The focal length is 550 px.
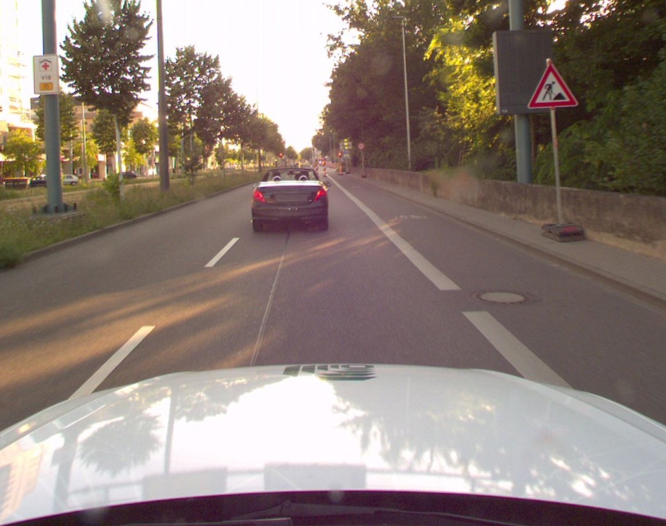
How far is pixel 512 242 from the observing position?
9.85 metres

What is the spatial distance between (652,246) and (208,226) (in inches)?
370

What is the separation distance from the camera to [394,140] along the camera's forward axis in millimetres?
35259

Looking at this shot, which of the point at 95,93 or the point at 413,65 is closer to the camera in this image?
the point at 95,93

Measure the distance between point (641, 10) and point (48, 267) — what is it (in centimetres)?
1355

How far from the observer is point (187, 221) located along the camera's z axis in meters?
14.9

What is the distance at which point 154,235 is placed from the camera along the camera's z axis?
1194 centimetres

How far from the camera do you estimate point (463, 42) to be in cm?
1586

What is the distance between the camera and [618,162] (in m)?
8.88

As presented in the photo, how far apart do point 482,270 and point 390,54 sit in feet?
83.1

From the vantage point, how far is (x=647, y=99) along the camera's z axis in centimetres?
897

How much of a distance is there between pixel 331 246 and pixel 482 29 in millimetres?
9346

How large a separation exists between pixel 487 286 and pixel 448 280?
0.54 m

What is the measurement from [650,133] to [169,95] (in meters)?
23.3

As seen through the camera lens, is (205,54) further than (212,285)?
Yes

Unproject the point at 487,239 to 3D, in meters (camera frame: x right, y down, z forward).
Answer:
(2.78, -0.45, 10.26)

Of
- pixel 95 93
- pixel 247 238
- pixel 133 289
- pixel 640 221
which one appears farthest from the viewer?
pixel 95 93

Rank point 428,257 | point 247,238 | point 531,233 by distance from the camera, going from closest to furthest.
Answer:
point 428,257 < point 531,233 < point 247,238

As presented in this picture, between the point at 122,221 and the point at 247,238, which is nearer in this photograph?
the point at 247,238

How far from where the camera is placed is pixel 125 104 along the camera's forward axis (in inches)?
676

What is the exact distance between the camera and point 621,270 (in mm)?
6911

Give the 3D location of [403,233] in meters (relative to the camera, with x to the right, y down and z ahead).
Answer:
(1.41, -0.64, 11.41)

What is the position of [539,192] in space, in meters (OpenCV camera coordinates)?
(4.00, -1.38, 10.83)
